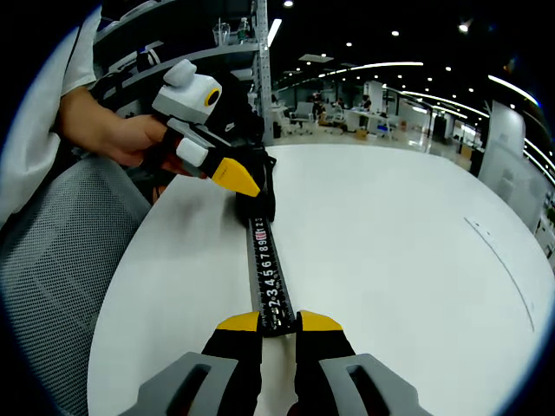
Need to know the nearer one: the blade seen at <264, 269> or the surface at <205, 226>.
The blade seen at <264, 269>
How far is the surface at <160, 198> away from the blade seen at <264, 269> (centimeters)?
30.1 cm
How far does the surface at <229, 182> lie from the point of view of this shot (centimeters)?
18.7 cm
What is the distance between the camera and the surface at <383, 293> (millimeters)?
138 mm
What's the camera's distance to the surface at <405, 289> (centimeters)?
13.6 cm
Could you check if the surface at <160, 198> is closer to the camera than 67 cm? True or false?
True
